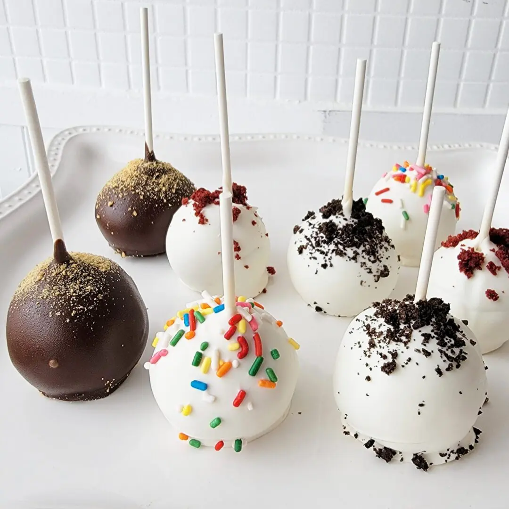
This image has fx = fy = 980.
Question: Which is further into the scene, pixel (481, 437) or pixel (318, 311)?
A) pixel (318, 311)
B) pixel (481, 437)
Answer: A)

Question: please estimate depth for the white coated cake pop at (409, 382)
A) 40.6 centimetres
B) 28.5 centimetres
Answer: B)

Question: Depth estimate for the paper stick at (40, 157), please.
A) 14.4 centimetres
B) 28.7 centimetres
Answer: B)

Question: Depth reading at pixel (362, 342)?
A) 122.1 centimetres
B) 60.2 centimetres
C) 29.7 centimetres
D) 247.6 centimetres
Answer: C)

Question: Give an estimate of the distance between the paper stick at (40, 157) and pixel (318, 311).
A) 35.8 centimetres
B) 12.4 centimetres
C) 21.1 centimetres
D) 60.6 centimetres
Answer: B)

Question: distance camera pixel (337, 435)
A) 20.1 centimetres
B) 30.8 centimetres
Answer: B)

